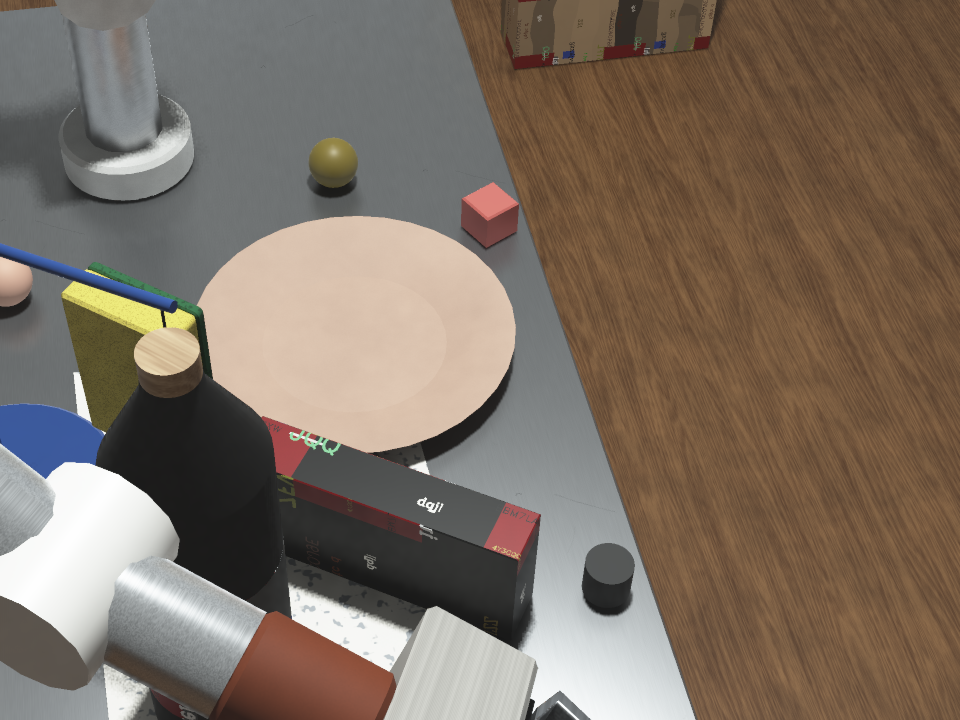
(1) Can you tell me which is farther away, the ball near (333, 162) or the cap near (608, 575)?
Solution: the ball
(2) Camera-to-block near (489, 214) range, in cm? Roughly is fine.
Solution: 120 centimeters
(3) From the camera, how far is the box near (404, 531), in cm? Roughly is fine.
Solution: 94 centimeters
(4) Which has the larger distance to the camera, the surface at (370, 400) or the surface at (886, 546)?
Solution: the surface at (886, 546)
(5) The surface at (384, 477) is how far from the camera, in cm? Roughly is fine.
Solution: 95 centimeters
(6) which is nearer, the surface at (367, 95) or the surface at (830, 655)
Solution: the surface at (367, 95)
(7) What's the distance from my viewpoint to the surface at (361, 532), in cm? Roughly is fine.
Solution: 96 centimeters
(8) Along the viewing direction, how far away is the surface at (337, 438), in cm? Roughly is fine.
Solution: 106 centimeters
